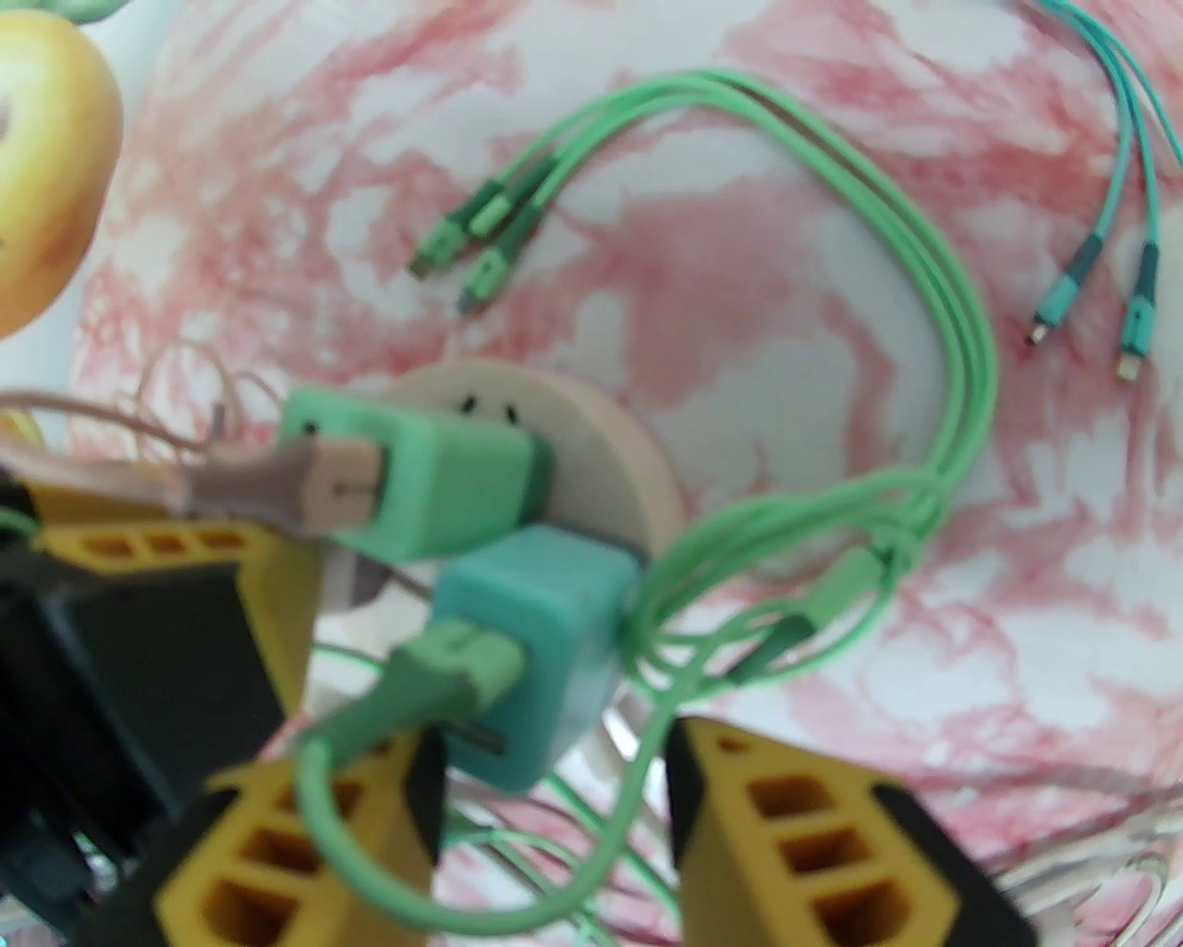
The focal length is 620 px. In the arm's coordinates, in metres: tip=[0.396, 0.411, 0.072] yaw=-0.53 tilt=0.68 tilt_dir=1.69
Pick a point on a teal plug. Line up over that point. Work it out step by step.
Teal plug: at (538, 648)
Going straight down, the gripper lands at: (573, 751)
Offset right in the image: about -0.004 m
Offset up in the image: about 0.019 m
Image right, in the arm's axes = (cos(yaw), sin(yaw)) = (cos(-0.53), sin(-0.53)) = (0.863, -0.506)
Image up, in the arm's axes = (-sin(yaw), cos(yaw)) = (0.506, 0.863)
Move = offset right * image right + offset up * image up = -0.004 * (0.863, -0.506) + 0.019 * (0.506, 0.863) = (0.006, 0.018) m
Target = tip + move = (0.396, 0.411) + (0.006, 0.018) = (0.402, 0.429) m
Distance to move = sqrt(0.006^2 + 0.018^2) = 0.019 m
Lined up before moving (within 0.02 m)? 0.019 < 0.02, so yes
